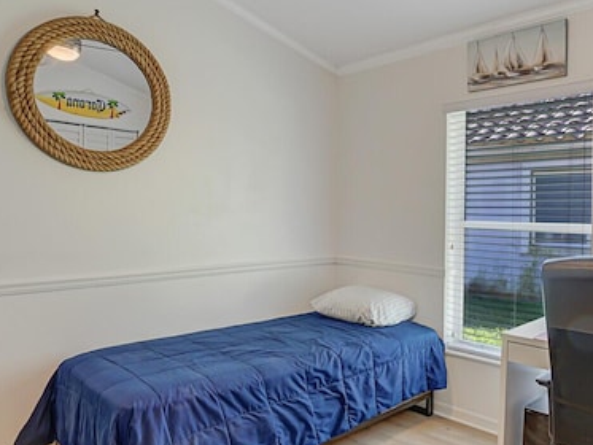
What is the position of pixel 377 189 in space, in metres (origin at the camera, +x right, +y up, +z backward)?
(0.59, 0.24, -3.45)

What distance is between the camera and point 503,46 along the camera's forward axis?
8.57 ft

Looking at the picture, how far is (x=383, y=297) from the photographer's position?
3.12 meters

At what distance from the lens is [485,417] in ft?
9.28

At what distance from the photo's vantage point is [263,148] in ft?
11.1

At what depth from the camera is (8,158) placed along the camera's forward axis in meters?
2.51

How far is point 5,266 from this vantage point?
2.54 m

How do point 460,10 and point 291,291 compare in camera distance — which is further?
point 291,291

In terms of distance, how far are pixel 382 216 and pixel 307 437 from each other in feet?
5.15

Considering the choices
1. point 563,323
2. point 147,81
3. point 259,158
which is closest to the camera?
point 563,323

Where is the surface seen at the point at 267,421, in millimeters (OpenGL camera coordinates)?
(-110, -878, -2281)

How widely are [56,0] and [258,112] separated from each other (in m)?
1.27

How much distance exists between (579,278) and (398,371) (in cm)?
153

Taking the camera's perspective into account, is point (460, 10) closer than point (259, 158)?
Yes

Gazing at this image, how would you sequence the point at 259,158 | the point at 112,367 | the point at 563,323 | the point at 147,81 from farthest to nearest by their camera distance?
the point at 259,158, the point at 147,81, the point at 112,367, the point at 563,323

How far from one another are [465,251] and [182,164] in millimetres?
1826

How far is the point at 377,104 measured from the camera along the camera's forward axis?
3420 millimetres

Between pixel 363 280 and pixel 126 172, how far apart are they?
176cm

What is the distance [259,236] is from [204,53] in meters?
1.24

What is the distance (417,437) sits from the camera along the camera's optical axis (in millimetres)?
2795

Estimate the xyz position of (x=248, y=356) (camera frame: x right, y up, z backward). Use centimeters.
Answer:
(-22, -65, -251)

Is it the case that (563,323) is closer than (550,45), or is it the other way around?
(563,323)

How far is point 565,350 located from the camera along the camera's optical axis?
156 cm
